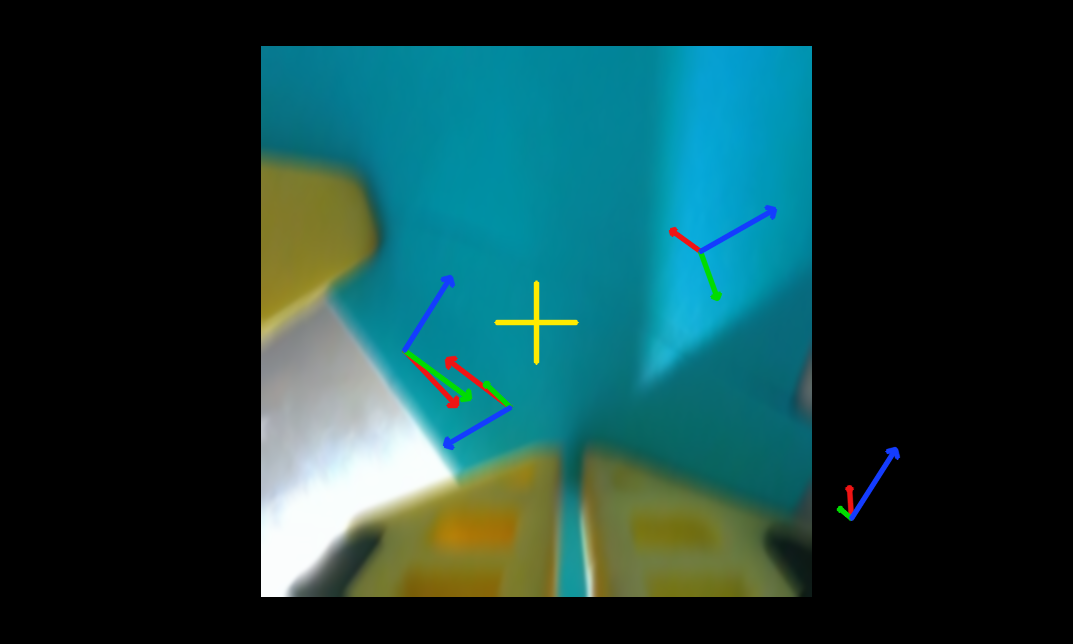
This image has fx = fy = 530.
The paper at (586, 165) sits five centimetres from the gripper's fingertips.
